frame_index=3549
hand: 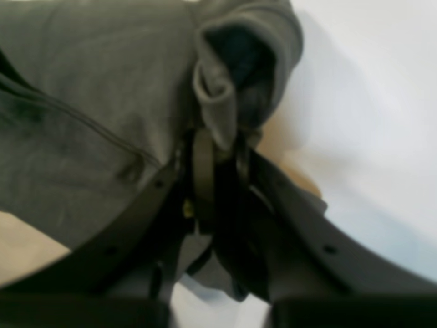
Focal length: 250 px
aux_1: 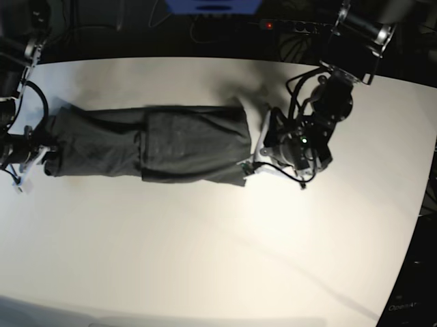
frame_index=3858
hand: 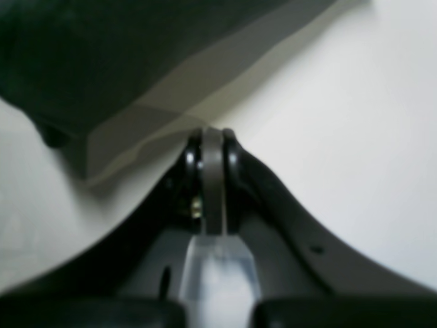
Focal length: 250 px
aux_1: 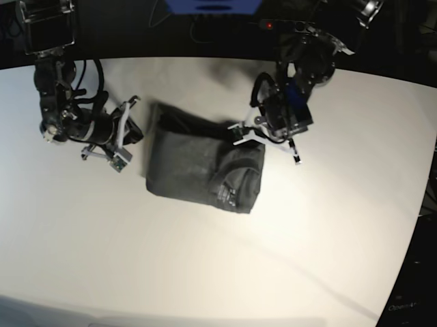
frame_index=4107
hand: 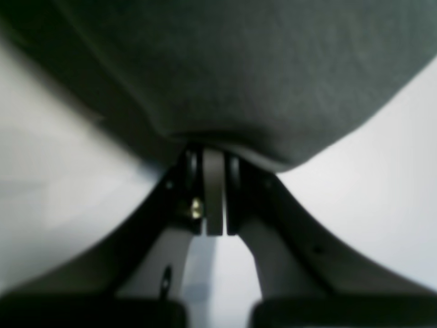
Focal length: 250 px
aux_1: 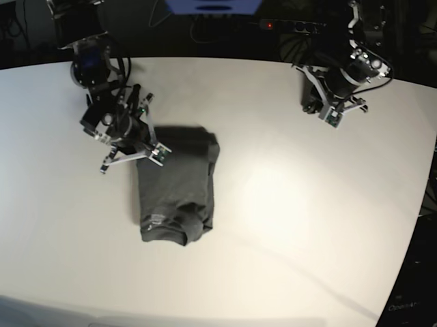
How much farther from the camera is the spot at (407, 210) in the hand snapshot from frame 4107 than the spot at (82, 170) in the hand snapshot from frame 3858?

8.2 cm

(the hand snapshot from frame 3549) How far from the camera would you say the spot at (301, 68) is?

12.4 cm

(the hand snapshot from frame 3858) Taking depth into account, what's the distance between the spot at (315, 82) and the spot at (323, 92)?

0.6 cm

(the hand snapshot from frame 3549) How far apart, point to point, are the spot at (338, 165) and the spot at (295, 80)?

5.1 cm

